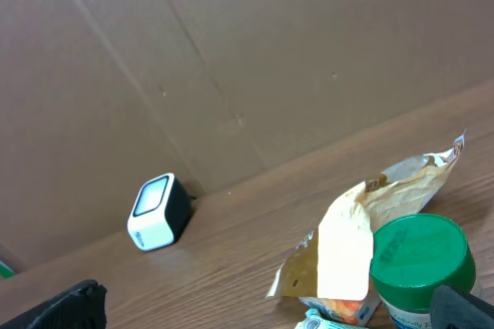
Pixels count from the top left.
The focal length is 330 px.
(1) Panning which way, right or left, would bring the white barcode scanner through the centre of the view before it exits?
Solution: left
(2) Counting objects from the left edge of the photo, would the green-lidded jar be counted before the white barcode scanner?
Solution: no
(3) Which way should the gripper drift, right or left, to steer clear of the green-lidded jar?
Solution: left
